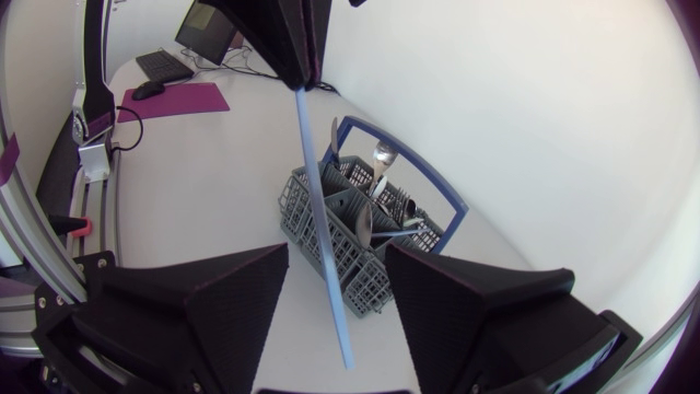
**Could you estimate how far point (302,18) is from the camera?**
Roughly 8.3 centimeters.

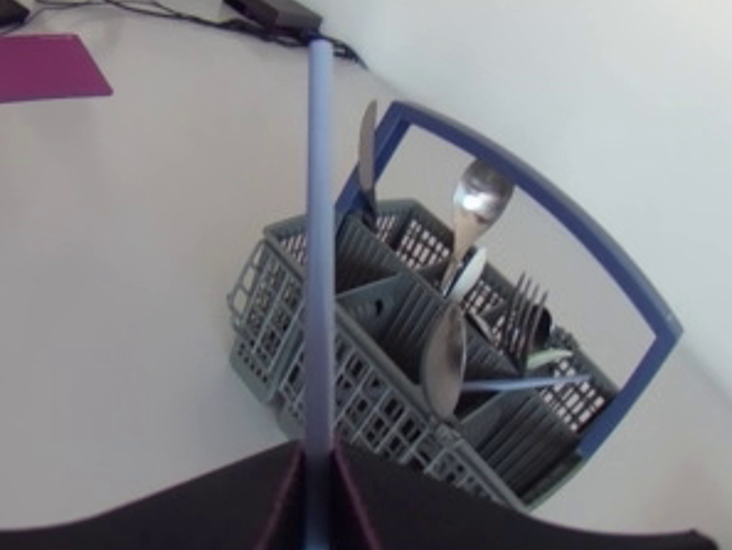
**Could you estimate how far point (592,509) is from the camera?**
Roughly 41.6 centimeters.

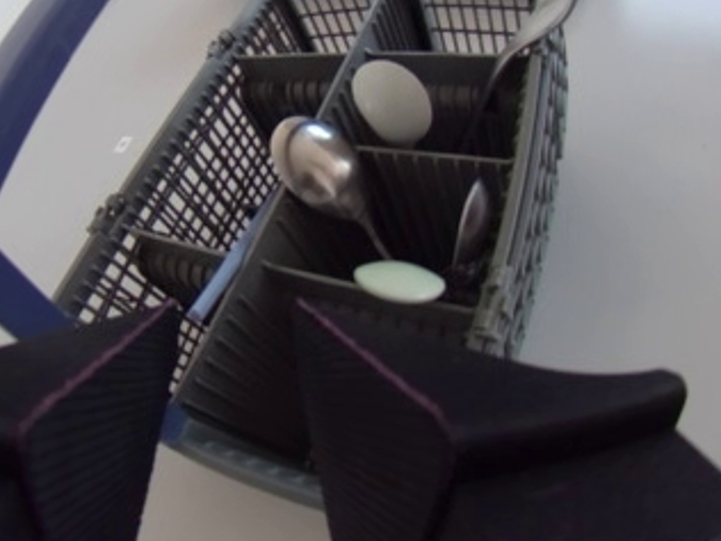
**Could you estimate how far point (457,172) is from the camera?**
Roughly 17.4 centimeters.

